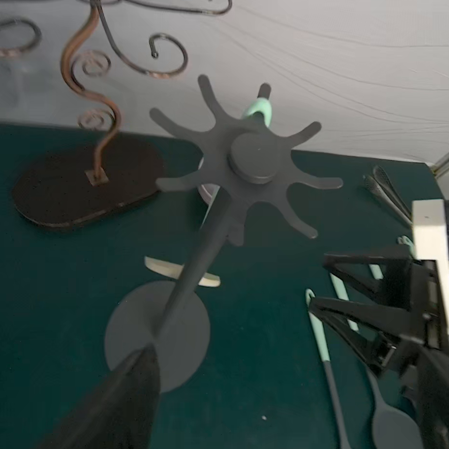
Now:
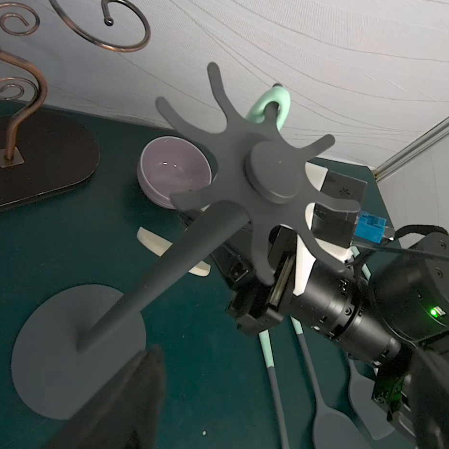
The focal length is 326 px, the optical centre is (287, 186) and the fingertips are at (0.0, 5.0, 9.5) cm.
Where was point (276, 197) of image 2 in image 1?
[255, 179]
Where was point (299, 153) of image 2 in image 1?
[283, 141]
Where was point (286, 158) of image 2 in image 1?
[266, 145]
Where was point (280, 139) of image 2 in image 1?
[266, 131]
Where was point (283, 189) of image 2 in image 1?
[260, 171]
